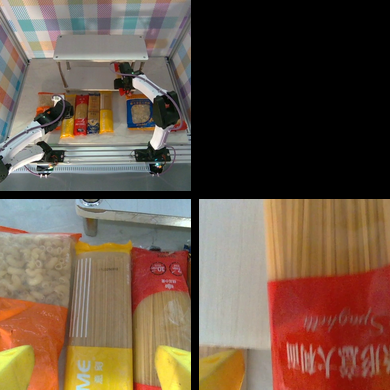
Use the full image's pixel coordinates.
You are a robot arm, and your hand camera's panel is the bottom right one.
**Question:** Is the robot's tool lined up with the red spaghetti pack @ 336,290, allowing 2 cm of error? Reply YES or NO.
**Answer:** NO

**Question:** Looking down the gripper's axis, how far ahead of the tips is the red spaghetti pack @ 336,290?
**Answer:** 10 mm

